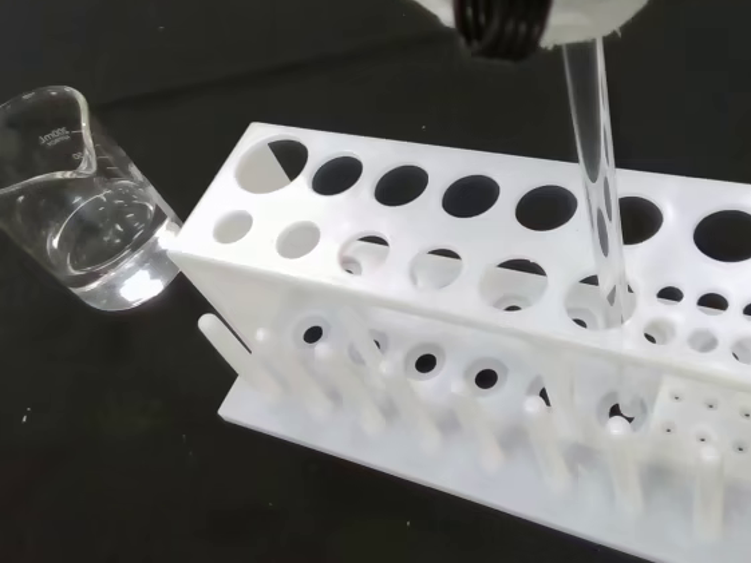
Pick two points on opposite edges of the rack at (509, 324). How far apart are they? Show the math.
Real size ≈ 13.3 cm
Opposite edges: (467, 498), (512, 157)
Size in pixels = √((512 − 467)² + (498 − 157)²) = 344 px
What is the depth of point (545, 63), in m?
0.46
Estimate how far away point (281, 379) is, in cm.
35.0
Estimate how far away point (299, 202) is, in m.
0.31
